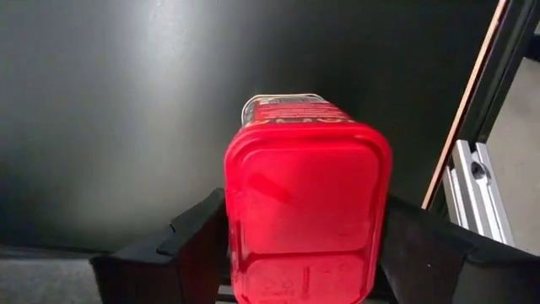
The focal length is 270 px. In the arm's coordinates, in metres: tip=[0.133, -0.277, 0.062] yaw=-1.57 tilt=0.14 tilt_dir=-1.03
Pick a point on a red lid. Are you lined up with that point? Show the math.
Red lid: pixel (236, 211)
Going straight down, the gripper lands at: (297, 202)
Error right in the picture ~ -0.023 m
Error up in the picture ~ 0.010 m, after correcting for the viewing angle (in raw pixels, the point is below the landing spot)
Picture right, in the arm's axes = (cos(yaw), sin(yaw)) = (cos(-1.57), sin(-1.57)) = (0.001, -1.000)
Picture up, in the arm's axes = (-sin(yaw), cos(yaw)) = (1.000, 0.001)
Move = error right * picture right + error up * picture up = -0.023 * (0.001, -1.000) + 0.010 * (1.000, 0.001) = (0.010, 0.023) m
New position = tip + move = (0.133, -0.277) + (0.010, 0.023) = (0.143, -0.254) m
Distance to move = sqrt(0.010**2 + 0.023**2) = 0.025 m
Lined up (within 0.02 m)? 0.025 >= 0.02, so no
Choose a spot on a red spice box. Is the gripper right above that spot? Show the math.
Red spice box: pixel (305, 203)
Going straight down, the gripper lands at: (297, 202)
Error right in the picture ~ -0.003 m
Error up in the picture ~ 0.012 m
Picture right, in the arm's axes = (cos(yaw), sin(yaw)) = (cos(-1.57), sin(-1.57)) = (0.001, -1.000)
Picture up, in the arm's axes = (-sin(yaw), cos(yaw)) = (1.000, 0.001)
Move = error right * picture right + error up * picture up = -0.003 * (0.001, -1.000) + 0.012 * (1.000, 0.001) = (0.012, 0.003) m
New position = tip + move = (0.133, -0.277) + (0.012, 0.003) = (0.145, -0.274) m
Distance to move = sqrt(0.012**2 + 0.003**2) = 0.012 m
Lined up (within 0.02 m)? 0.012 < 0.02, so yes
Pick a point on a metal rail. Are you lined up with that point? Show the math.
Metal rail: pixel (474, 181)
Going straight down, the gripper lands at: (297, 202)
Error right in the picture ~ 0.114 m
Error up in the picture ~ -0.012 m, after correcting for the viewing angle (in raw pixels, the point is above the landing spot)
Picture right, in the arm's axes = (cos(yaw), sin(yaw)) = (cos(-1.57), sin(-1.57)) = (0.001, -1.000)
Picture up, in the arm's axes = (-sin(yaw), cos(yaw)) = (1.000, 0.001)
Move = error right * picture right + error up * picture up = 0.114 * (0.001, -1.000) + (-0.012) * (1.000, 0.001) = (-0.012, -0.114) m
New position = tip + move = (0.133, -0.277) + (-0.012, -0.114) = (0.121, -0.391) m
Distance to move = sqrt((-0.012)**2 + (-0.114)**2) = 0.115 m
Lined up (within 0.02 m)? 0.115 >= 0.02, so no
